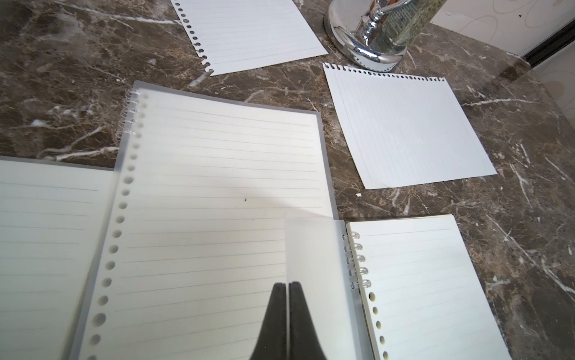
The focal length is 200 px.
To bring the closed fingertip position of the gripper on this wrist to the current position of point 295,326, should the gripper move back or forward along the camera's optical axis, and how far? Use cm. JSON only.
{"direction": "back", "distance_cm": 2.7}

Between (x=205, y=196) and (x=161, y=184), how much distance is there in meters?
0.035

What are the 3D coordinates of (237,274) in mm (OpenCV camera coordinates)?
(-36, 68, 154)

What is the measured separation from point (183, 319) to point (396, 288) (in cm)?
18.0

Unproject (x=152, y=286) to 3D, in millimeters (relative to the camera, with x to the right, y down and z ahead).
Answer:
(-90, 69, 137)

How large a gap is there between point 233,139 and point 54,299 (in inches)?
6.16

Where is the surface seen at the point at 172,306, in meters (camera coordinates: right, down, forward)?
(-0.076, 0.081, 0.136)

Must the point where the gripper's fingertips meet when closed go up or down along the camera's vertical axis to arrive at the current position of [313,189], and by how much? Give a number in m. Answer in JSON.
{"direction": "up", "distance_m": 0.041}

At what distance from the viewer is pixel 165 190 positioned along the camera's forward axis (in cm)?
16.1

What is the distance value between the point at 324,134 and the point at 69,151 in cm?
23.1

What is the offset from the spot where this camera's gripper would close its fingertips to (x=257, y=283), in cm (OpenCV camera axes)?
(-2.2, 2.5, 6.1)

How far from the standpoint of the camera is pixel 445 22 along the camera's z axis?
0.480 m

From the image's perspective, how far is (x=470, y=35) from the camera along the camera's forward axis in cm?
50.8

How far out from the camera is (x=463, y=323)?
0.194 meters

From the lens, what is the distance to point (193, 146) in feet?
0.595

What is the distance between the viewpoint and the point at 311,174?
207mm

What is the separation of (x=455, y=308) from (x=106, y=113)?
1.205 feet

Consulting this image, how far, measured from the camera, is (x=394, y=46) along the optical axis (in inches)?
12.36

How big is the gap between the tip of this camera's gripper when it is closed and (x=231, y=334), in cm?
7.7

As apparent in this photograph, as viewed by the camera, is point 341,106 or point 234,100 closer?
point 234,100

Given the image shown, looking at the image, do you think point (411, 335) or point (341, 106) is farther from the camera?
point (341, 106)

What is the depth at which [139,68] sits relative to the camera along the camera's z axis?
0.202 m

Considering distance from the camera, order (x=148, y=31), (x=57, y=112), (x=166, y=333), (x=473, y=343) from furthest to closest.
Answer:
(x=148, y=31), (x=473, y=343), (x=57, y=112), (x=166, y=333)

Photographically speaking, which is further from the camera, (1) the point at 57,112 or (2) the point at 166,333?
(1) the point at 57,112

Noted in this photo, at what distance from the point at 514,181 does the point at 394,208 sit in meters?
0.246

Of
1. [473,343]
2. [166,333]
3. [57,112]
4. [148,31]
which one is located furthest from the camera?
[148,31]

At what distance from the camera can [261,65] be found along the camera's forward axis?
0.250 m
